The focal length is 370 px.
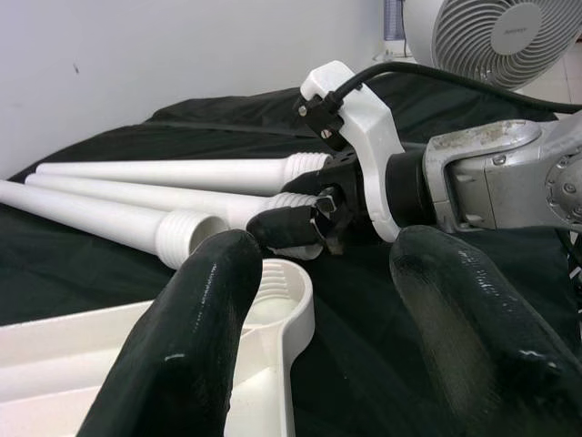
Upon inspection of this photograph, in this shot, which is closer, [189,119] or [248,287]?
[248,287]

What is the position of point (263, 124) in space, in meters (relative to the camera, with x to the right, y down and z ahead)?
(-0.046, -0.136, 0.532)

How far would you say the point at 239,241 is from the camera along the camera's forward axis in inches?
3.50

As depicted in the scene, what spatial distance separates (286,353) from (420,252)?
12.6 cm

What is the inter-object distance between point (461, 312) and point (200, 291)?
0.158 ft

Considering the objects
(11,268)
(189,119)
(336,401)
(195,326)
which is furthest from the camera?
(189,119)

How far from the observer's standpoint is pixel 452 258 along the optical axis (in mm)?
73

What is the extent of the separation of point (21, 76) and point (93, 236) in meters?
0.288

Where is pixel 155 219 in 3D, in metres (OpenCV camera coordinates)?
(-0.115, 0.002, 0.302)

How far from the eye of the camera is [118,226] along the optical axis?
0.324m

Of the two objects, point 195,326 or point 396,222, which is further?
point 396,222

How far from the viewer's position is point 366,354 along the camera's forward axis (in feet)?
0.658

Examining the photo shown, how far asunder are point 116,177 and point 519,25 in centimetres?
53.5

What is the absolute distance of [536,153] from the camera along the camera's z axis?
0.573 ft

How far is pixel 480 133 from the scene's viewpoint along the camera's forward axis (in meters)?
0.192

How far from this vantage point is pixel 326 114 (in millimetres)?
195

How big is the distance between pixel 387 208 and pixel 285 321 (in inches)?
3.46

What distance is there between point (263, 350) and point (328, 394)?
41 mm

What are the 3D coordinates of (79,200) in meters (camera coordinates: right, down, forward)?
(-0.218, -0.017, 0.365)

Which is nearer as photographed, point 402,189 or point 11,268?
point 402,189

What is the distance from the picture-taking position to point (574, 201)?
6.77 inches

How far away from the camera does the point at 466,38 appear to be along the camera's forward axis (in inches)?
19.12

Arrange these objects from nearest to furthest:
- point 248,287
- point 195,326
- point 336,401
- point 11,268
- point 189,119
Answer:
point 195,326
point 248,287
point 336,401
point 11,268
point 189,119
